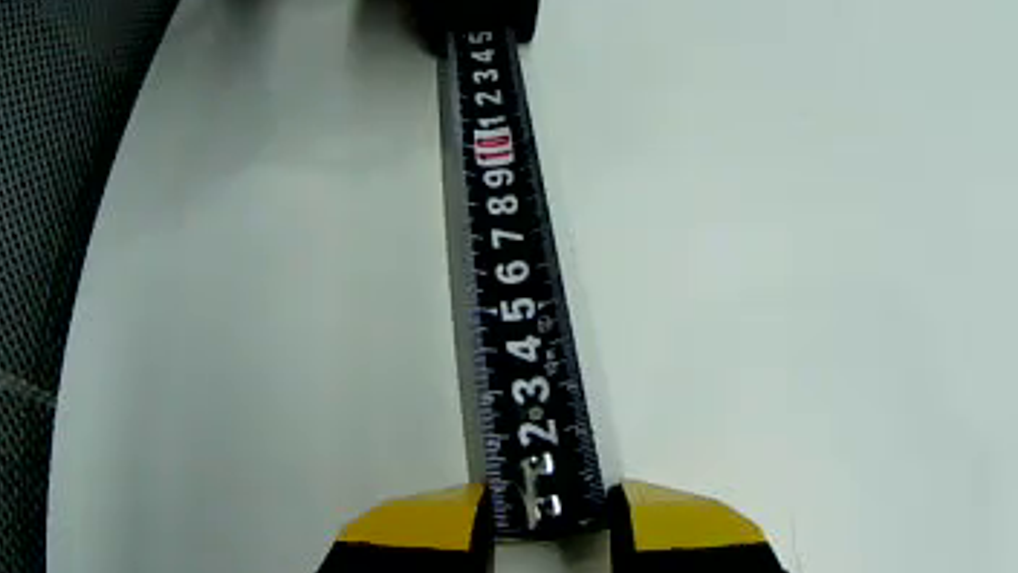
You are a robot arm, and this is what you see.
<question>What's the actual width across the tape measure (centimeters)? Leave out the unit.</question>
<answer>2.4</answer>
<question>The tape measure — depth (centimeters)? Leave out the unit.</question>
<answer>13.1</answer>
